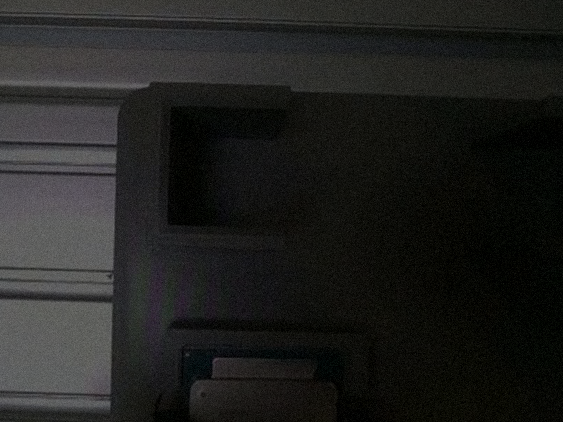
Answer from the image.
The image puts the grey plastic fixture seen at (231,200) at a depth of 167 millimetres.
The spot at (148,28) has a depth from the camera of 174 millimetres.
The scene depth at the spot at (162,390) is 155 millimetres.
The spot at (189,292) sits 163 millimetres from the camera.
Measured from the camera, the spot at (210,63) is 175 millimetres away.
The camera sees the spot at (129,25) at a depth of 174 millimetres.
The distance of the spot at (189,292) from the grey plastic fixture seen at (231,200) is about 30 millimetres.
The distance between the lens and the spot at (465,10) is 185 millimetres.
